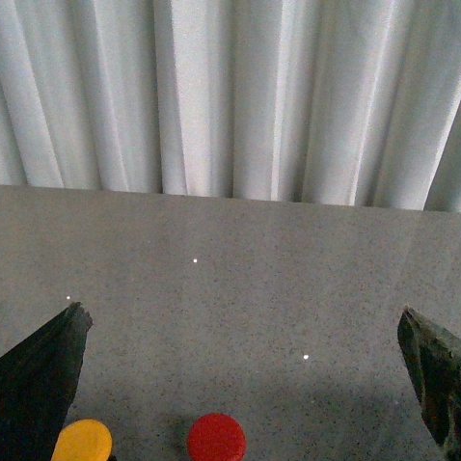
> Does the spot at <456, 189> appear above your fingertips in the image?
Yes.
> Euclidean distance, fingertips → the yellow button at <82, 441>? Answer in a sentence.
The yellow button at <82, 441> is 7.8 inches away.
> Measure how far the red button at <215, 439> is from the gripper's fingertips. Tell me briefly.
approx 7.0 inches
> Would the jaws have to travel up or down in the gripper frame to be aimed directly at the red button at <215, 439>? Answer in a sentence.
You'd move down.
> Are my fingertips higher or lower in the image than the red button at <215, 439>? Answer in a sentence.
In the image, the fingertips appear higher than the red button at <215, 439>.
